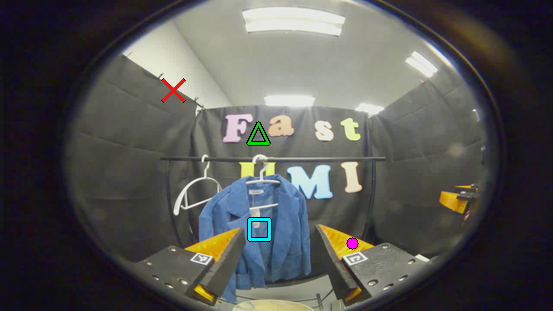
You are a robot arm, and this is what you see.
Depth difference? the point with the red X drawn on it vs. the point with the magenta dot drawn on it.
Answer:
Approximately 33.1 inches
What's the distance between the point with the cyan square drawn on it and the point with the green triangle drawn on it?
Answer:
Approximately 39.4 inches
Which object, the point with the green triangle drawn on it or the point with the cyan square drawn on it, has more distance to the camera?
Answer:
The point with the green triangle drawn on it
